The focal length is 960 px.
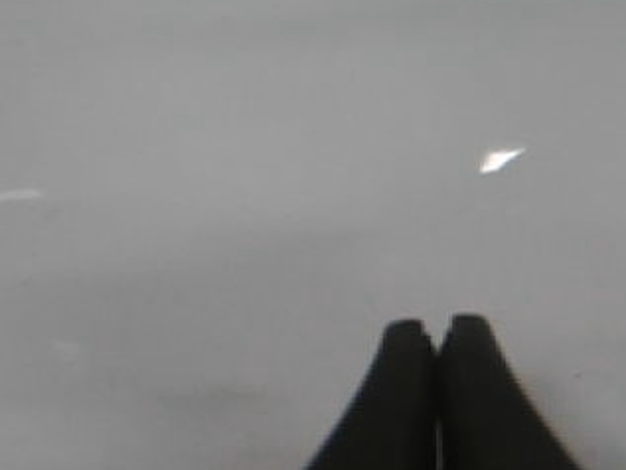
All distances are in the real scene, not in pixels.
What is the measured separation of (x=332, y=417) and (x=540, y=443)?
109 mm

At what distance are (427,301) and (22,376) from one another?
0.085m

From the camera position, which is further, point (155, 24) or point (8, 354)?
point (8, 354)

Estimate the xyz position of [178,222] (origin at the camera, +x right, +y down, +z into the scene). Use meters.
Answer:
(-0.026, -0.003, 0.193)

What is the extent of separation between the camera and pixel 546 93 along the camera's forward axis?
0.556 ft

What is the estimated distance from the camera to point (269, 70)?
7.19 inches

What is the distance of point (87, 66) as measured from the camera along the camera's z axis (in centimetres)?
19.2

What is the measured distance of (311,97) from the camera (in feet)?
0.596

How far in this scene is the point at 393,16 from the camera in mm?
174

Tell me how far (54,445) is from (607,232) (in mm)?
119

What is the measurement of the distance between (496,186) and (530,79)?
2.1 centimetres

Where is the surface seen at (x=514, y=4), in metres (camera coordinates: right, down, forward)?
(0.036, -0.041, 0.168)

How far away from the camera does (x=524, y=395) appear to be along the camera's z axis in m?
0.093

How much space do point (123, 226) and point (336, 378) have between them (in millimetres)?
51

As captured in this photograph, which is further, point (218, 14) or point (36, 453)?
point (36, 453)

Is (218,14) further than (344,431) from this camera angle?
Yes

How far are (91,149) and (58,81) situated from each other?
0.57 inches

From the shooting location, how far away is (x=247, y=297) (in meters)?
0.193

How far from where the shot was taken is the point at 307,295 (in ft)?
0.621

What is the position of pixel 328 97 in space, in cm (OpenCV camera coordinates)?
(0.3, -2.6, 18.1)

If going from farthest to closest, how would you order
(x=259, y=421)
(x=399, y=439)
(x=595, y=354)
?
(x=259, y=421) → (x=595, y=354) → (x=399, y=439)

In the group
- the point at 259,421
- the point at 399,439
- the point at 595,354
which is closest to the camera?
the point at 399,439

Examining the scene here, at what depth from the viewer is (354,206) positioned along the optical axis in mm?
183
